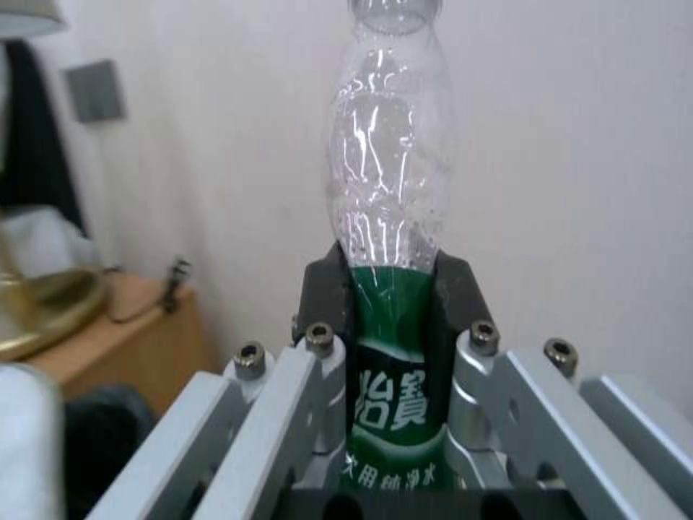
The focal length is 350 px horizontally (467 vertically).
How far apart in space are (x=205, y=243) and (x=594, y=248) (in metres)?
0.682

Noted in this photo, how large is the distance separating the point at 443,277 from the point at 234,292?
27.69 inches

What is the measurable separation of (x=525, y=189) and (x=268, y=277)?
0.463 meters

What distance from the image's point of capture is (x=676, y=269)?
1.279 ft

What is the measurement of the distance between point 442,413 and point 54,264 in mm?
1107

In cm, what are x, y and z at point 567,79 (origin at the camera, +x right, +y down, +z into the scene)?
(23.8, -14.8, 38.1)

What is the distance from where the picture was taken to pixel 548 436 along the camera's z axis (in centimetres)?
6.4

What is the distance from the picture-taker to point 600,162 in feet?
1.281

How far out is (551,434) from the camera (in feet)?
0.206

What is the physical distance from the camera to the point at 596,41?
1.181 ft

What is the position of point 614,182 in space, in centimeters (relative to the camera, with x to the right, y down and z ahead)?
(29.7, -6.5, 39.0)

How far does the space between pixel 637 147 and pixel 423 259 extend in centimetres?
39.6

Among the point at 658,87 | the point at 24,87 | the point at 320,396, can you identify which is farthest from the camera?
the point at 24,87

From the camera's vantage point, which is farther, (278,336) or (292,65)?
(278,336)

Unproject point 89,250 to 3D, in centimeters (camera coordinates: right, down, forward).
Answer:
(-71.9, -2.0, 97.7)

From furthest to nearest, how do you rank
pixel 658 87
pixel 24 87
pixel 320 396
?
pixel 24 87
pixel 658 87
pixel 320 396

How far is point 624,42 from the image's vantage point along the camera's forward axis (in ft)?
1.150

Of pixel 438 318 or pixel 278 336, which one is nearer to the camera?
pixel 438 318

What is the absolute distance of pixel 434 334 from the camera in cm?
10.2

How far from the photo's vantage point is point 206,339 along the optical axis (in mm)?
736

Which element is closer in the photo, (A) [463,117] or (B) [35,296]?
(A) [463,117]

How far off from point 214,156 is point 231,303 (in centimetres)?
24.5

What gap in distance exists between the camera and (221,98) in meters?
0.609
